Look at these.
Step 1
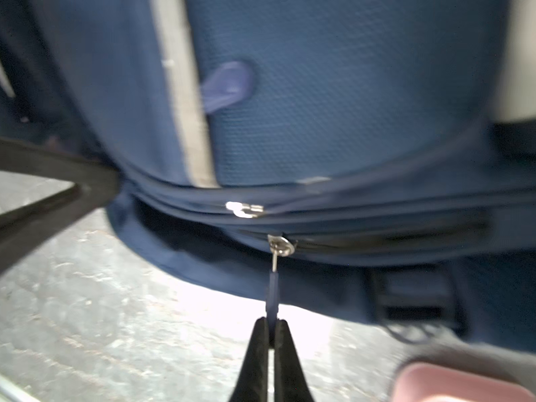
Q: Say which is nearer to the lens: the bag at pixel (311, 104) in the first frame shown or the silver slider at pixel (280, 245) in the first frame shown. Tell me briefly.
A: The bag, I think.
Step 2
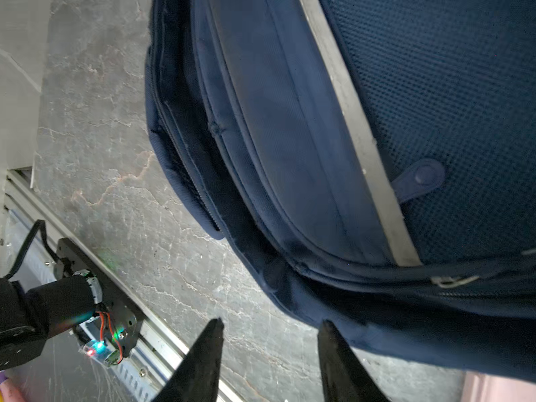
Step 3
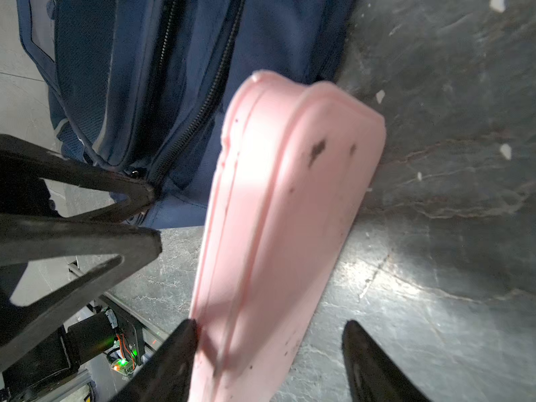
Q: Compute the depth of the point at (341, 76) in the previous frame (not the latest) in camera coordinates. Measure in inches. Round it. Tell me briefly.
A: About 4 inches from the camera.
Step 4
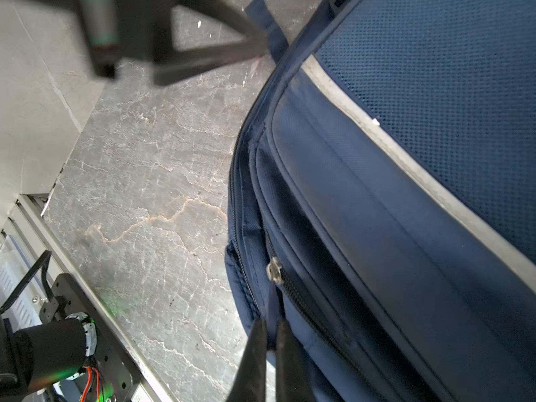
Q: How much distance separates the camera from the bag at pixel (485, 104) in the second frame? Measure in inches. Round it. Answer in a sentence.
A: It's about 3 inches away.
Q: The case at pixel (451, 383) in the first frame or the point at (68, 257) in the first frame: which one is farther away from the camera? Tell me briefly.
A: The point at (68, 257) in the first frame, by depth.
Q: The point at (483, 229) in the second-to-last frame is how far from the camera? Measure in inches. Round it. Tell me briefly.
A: 4 inches.
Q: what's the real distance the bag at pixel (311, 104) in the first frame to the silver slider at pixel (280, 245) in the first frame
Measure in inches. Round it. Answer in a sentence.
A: They're about 3 inches apart.
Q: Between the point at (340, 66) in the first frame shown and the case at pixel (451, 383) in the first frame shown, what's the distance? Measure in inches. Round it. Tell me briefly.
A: Estimated: 7 inches.
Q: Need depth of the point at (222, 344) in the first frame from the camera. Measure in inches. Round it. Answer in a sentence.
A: The point at (222, 344) in the first frame sits about 7 inches away.
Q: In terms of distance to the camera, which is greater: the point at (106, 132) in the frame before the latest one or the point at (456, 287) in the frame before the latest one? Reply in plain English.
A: The point at (106, 132) in the frame before the latest one, by depth.
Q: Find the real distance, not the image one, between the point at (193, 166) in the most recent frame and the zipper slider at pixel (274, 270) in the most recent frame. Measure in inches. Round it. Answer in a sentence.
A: That's roughly 8 inches.
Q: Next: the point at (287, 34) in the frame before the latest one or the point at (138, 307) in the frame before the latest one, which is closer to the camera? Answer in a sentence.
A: It looks like the point at (287, 34) in the frame before the latest one is nearer.
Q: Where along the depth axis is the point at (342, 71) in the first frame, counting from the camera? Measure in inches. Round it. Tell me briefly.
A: 3 inches.
